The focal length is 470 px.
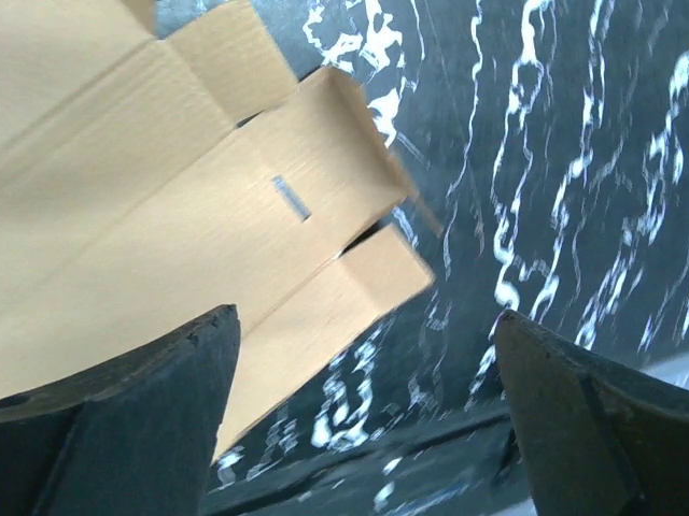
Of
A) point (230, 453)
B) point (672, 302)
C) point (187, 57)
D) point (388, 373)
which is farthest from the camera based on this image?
point (672, 302)

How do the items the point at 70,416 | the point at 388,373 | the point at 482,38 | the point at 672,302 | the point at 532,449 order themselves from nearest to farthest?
the point at 70,416 < the point at 532,449 < the point at 482,38 < the point at 388,373 < the point at 672,302

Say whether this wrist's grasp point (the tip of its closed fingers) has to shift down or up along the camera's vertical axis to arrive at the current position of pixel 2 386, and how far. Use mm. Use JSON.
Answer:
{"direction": "down", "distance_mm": 44}

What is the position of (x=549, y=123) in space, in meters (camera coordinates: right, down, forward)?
(0.134, -0.088, 0.295)

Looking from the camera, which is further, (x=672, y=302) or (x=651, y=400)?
(x=672, y=302)

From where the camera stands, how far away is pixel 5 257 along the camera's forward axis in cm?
21.2

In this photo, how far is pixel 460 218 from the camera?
29.9 cm

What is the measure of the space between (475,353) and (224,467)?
199mm

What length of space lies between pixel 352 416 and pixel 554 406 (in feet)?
0.830

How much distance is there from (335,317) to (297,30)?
0.156 metres

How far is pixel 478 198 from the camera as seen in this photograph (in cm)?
29.8

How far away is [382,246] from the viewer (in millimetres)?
269

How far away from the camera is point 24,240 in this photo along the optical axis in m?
0.212

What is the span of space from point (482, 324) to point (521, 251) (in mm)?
62

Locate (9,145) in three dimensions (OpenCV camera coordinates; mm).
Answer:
(-136, -46, 197)

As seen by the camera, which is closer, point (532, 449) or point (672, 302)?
point (532, 449)

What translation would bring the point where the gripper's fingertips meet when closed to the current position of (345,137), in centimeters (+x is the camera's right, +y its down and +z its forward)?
(-0.6, -8.3, 9.9)

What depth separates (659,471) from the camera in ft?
0.203

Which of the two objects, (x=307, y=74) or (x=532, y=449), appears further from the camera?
(x=307, y=74)

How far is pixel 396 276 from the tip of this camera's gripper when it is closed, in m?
0.129

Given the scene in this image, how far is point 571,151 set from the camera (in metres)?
0.312

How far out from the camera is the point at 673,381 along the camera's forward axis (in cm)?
51.2

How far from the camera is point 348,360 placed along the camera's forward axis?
0.312 meters

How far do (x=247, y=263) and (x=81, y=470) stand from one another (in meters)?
0.187

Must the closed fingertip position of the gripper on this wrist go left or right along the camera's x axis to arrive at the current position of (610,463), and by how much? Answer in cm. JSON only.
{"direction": "right", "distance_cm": 3.8}

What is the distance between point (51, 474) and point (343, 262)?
0.216 metres

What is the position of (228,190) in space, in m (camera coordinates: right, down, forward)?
(-0.057, -0.034, 0.237)
